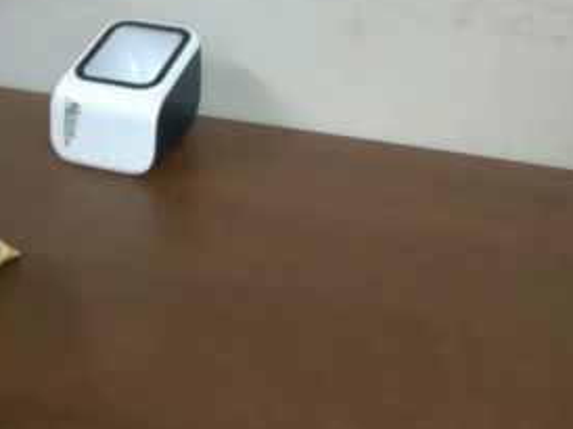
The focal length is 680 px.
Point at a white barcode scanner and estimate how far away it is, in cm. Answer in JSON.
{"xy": [128, 93], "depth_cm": 51.7}
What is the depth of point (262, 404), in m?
0.34
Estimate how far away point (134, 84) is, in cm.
52.8
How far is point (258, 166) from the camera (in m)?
0.57
